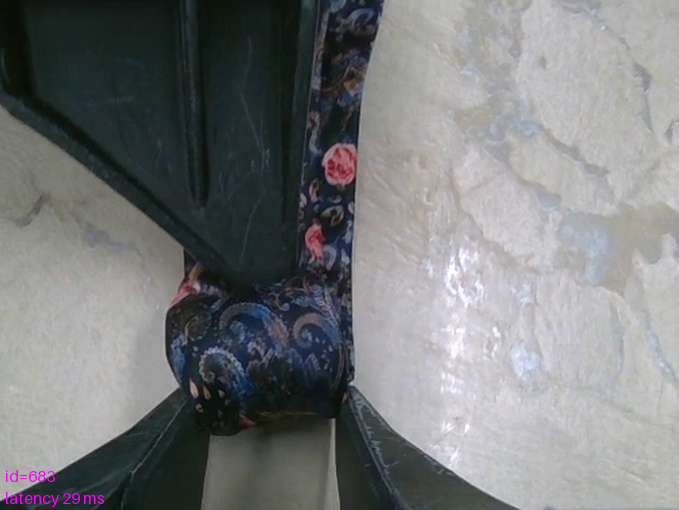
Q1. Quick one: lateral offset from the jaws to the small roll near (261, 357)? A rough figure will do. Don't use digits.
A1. left: one millimetre

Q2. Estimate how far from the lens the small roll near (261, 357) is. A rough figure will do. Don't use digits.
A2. one hundred twenty-eight millimetres

